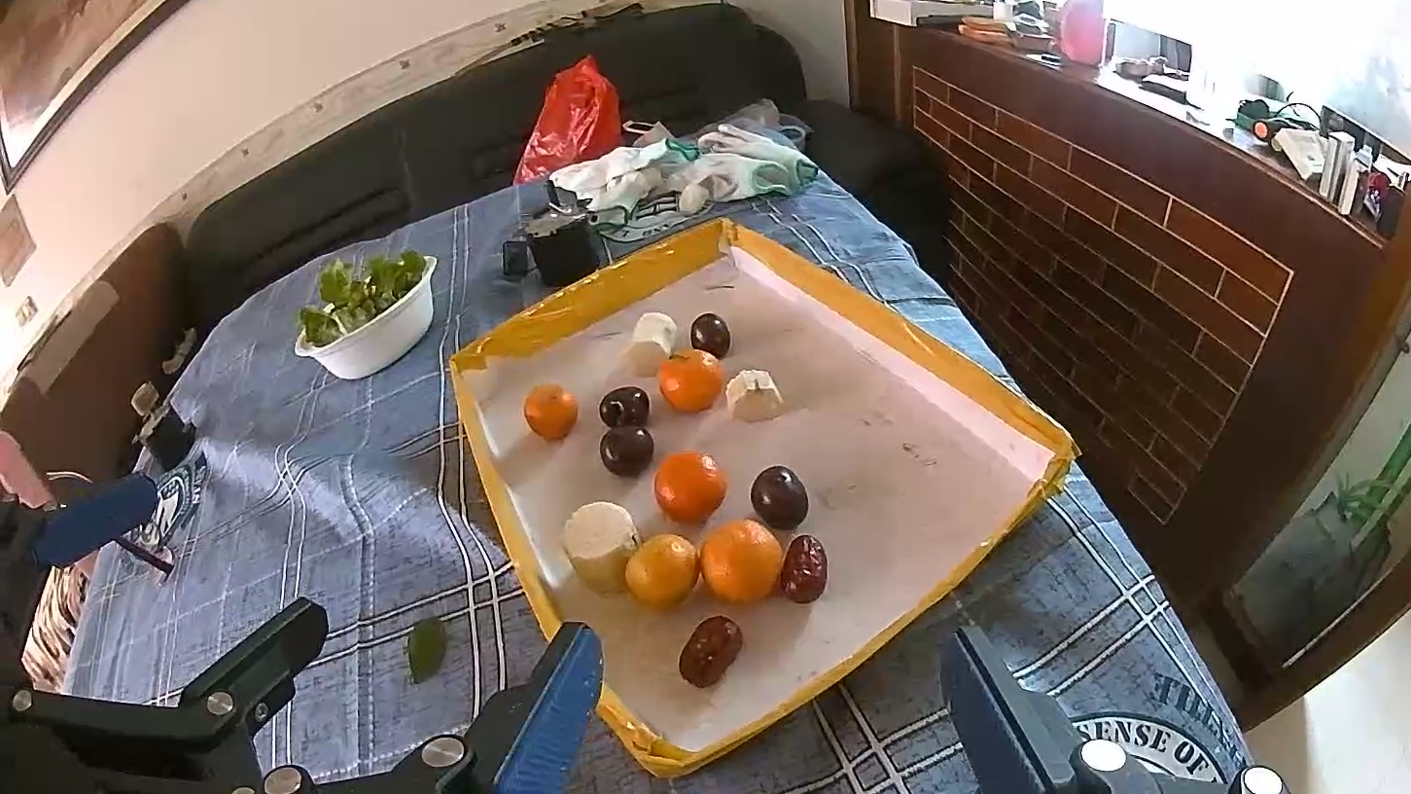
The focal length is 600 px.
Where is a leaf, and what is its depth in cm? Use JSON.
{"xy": [429, 639], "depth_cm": 27.6}
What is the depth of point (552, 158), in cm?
102.0
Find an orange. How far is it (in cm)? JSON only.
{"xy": [742, 557], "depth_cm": 25.0}
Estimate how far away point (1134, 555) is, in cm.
26.9
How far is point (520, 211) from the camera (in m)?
0.595
